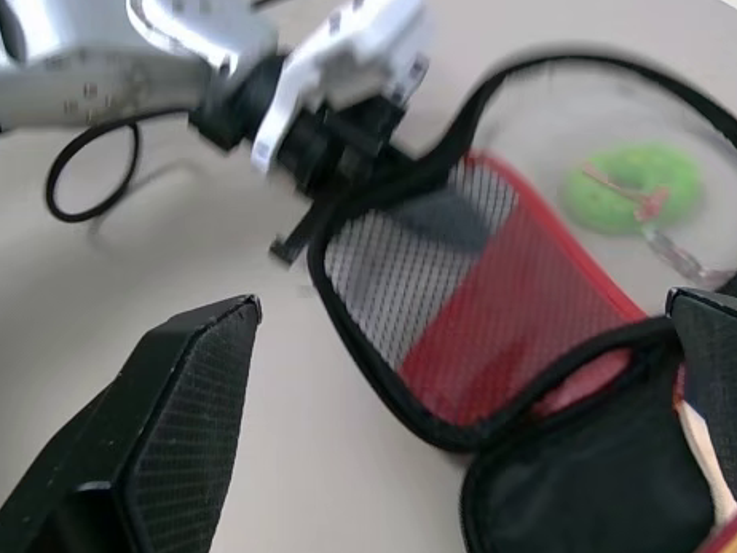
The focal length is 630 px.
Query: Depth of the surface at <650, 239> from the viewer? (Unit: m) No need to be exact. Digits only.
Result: 0.34
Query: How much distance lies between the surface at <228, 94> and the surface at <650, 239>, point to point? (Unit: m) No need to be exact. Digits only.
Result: 0.23
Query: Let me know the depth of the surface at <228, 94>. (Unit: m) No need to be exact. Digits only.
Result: 0.30
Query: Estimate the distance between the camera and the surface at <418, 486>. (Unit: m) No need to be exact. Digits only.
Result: 0.26
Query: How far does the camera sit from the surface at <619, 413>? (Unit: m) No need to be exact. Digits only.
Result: 0.27
